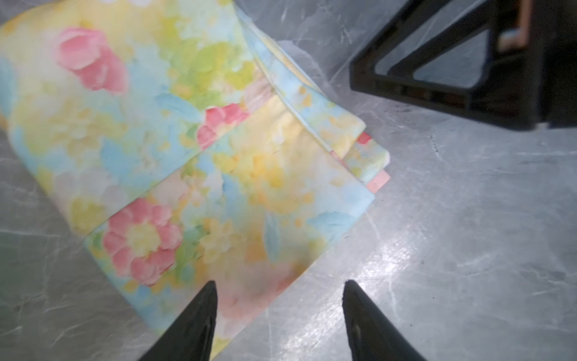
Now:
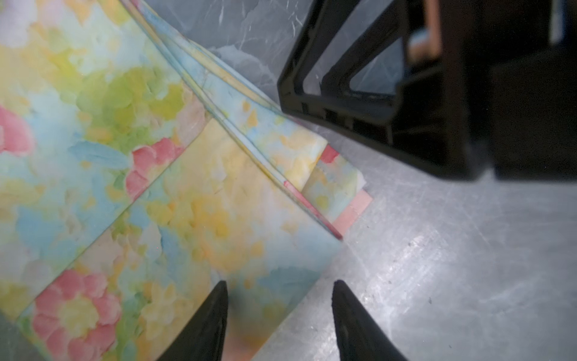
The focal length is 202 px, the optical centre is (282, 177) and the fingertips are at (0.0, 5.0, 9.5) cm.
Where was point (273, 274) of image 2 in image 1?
[320, 217]
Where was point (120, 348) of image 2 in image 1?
[179, 268]
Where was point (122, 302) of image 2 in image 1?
[183, 231]
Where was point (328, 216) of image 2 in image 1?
[363, 181]
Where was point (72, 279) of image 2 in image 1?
[142, 206]
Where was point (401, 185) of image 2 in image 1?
[410, 172]
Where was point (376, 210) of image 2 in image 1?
[389, 188]
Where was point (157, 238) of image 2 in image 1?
[220, 182]
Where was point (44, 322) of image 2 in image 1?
[114, 239]
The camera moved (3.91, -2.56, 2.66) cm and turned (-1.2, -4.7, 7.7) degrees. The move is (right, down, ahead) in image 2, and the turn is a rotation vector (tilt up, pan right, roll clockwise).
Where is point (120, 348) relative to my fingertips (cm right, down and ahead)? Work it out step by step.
In image 1: (179, 268)
Lens distortion: small
With the camera's turn undone = (179, 268) rotated by (1.2, 4.7, -7.7) degrees = (212, 271)
Parallax in x = 212 - 120 = 92 px
Pixels from centre = 212 - 282 = -70 px
Depth = (focal length * move right - pixels from centre * move ahead) / parallax = (202 * 3.91 - (-70) * 2.66) / 92 = (789.82 - (-186.2)) / 92 = 976.02 / 92 = 10.6 cm
Right of the camera ~ -8.5 cm
Down from the camera ~ 8.4 cm
From the fingertips = (right, down, depth) - fingertips = (-8.5, 8.4, 10.6) - (0.0, 5.0, 9.5) = (-8.5, 3.4, 1.1) cm
Between the fingers? no
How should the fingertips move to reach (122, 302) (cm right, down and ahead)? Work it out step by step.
In image 1: (183, 231)
Lens distortion: small
With the camera's turn undone = (183, 231) rotated by (1.2, 4.7, -7.7) degrees = (211, 236)
Parallax in x = 211 - 122 = 89 px
Pixels from centre = 211 - 282 = -71 px
Depth = (focal length * move right - pixels from centre * move ahead) / parallax = (202 * 3.91 - (-71) * 2.66) / 89 = (789.82 - (-188.86)) / 89 = 978.68 / 89 = 11.0 cm
Right of the camera ~ -8.7 cm
Down from the camera ~ 6.4 cm
From the fingertips = (right, down, depth) - fingertips = (-8.7, 6.4, 11.0) - (0.0, 5.0, 9.5) = (-8.7, 1.4, 1.5) cm
Between the fingers? no
